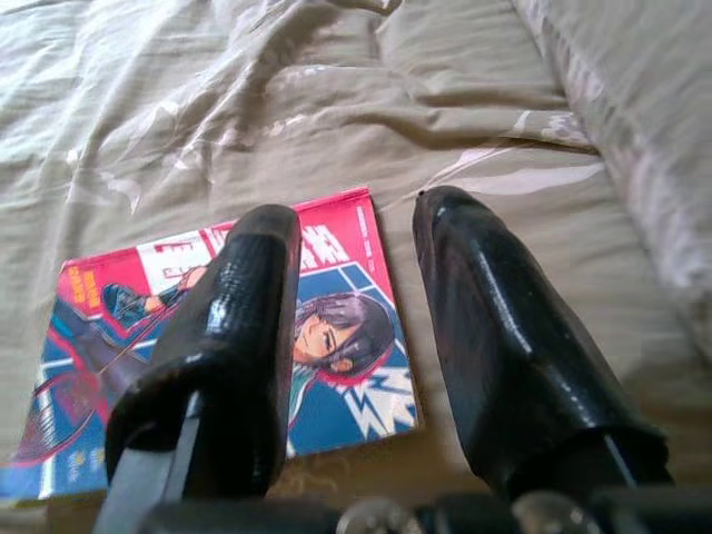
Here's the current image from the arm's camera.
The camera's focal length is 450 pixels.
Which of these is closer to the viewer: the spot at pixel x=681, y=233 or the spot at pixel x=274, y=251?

In this photo, of the spot at pixel x=681, y=233 and the spot at pixel x=274, y=251, the one closer to the camera is the spot at pixel x=274, y=251.

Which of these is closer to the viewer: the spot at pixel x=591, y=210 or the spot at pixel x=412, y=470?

In this photo, of the spot at pixel x=591, y=210 and the spot at pixel x=412, y=470, the one closer to the camera is the spot at pixel x=412, y=470.

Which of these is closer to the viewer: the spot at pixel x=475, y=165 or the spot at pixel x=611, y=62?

In this photo, of the spot at pixel x=475, y=165 and the spot at pixel x=611, y=62, the one closer to the camera is the spot at pixel x=611, y=62.

